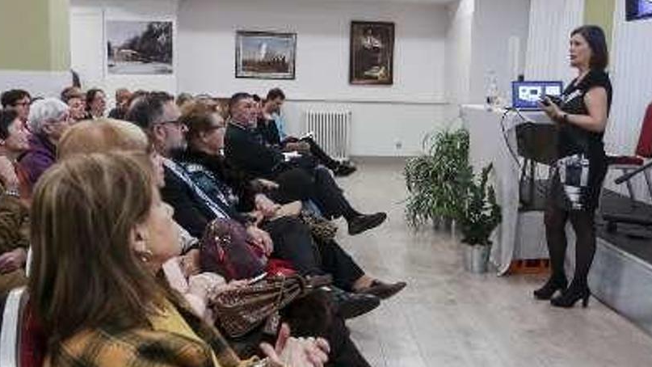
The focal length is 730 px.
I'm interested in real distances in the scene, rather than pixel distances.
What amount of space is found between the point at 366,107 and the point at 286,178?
19.9ft

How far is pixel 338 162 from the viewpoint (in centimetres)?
819

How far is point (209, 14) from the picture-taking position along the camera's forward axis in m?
10.5

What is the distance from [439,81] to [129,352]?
1008cm

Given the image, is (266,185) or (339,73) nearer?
(266,185)

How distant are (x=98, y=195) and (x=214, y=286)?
1100mm

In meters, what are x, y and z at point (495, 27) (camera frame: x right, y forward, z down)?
(2.13, 9.17, -1.95)

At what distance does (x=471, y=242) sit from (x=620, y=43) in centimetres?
296

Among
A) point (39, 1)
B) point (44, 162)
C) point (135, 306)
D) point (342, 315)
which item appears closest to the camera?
point (135, 306)

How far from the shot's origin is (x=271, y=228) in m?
3.24

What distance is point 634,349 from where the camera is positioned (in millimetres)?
3392

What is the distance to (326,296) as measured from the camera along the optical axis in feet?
7.73

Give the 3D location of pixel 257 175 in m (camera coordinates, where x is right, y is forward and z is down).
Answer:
(-0.47, 5.01, -0.05)

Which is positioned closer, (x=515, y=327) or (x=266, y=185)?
(x=515, y=327)

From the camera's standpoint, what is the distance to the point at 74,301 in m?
1.18

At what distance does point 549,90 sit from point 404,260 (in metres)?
1.46

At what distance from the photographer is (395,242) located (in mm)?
5450

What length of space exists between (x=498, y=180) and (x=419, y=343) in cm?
157

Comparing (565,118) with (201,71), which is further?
(201,71)

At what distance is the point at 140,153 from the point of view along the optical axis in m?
1.44

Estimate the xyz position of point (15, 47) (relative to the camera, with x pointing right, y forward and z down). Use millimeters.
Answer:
(-2579, 6116, -1132)

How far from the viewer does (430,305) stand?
3.99 m

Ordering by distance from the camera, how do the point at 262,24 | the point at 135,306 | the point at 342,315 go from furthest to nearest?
the point at 262,24 → the point at 342,315 → the point at 135,306
